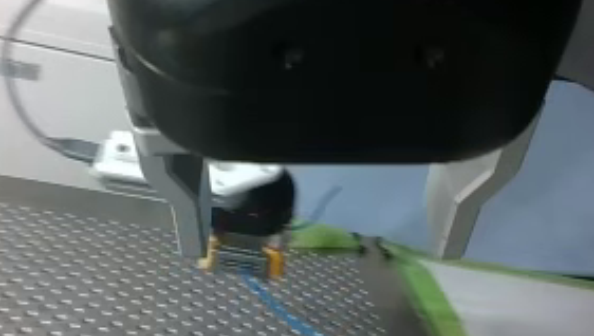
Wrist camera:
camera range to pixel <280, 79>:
3.2 inches.
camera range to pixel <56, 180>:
43.9 inches.
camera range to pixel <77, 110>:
42.3 inches.
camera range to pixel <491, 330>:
23.7 inches.
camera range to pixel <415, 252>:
28.7 inches.
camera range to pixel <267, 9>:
2.9 inches.
